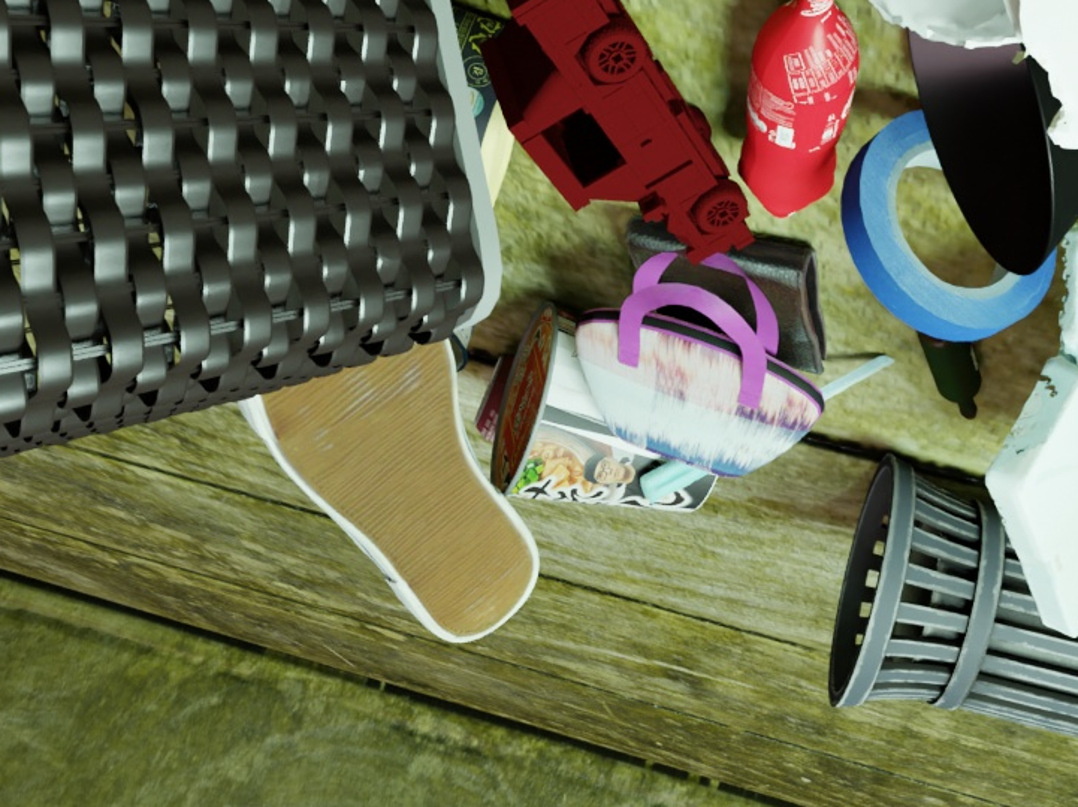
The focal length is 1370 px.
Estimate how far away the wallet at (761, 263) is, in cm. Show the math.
Edges: (627, 223), (826, 345)
True size ≈ 12.6 cm
Apparent size = √((826 − 627)² + (345 − 223)²) = 233 px
Depth = focal length × true size ÷ apparent size = 1370 × 12.6 ÷ 233 = 74.1 cm
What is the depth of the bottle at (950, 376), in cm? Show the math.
Edges: (919, 334), (975, 417)
True size ≈ 5.4 cm
Apparent size = √((975 − 919)² + (417 − 334)²) = 100 px
Depth = focal length × true size ÷ apparent size = 1370 × 5.4 ÷ 100 = 74.0 cm
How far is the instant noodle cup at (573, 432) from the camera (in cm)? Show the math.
Edges: (531, 322), (698, 508)
True size ≈ 15.5 cm
Apparent size = √((698 − 531)² + (508 − 322)²) = 250 px
Depth = focal length × true size ÷ apparent size = 1370 × 15.5 ÷ 250 = 84.9 cm
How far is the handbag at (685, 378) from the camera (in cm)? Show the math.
Edges: (643, 262), (763, 467)
True size ≈ 12.3 cm
Apparent size = √((763 − 643)² + (467 − 262)²) = 238 px
Depth = focal length × true size ÷ apparent size = 1370 × 12.3 ÷ 238 = 70.8 cm
